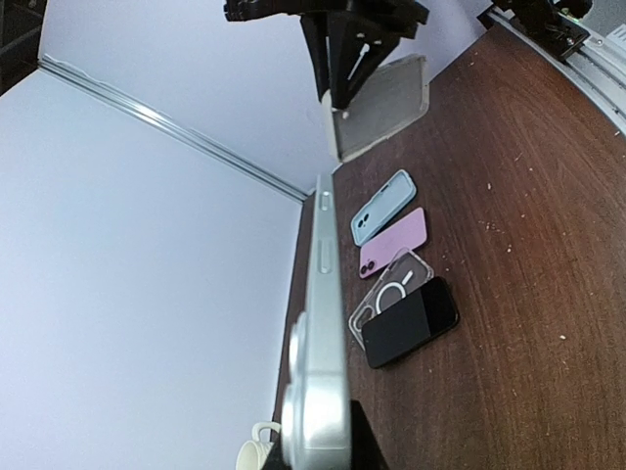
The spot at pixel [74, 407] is 373mm above the work surface.
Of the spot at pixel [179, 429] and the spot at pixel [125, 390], the spot at pixel [179, 429] is lower.
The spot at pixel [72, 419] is 371mm above the work surface.
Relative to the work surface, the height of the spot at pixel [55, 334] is 453mm.
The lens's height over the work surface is 314mm.
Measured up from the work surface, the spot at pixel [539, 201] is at 0mm.
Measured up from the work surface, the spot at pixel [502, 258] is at 0mm.
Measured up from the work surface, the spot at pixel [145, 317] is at 294mm.
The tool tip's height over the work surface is 252mm.
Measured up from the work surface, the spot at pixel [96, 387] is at 343mm.
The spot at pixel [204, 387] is 142mm above the work surface.
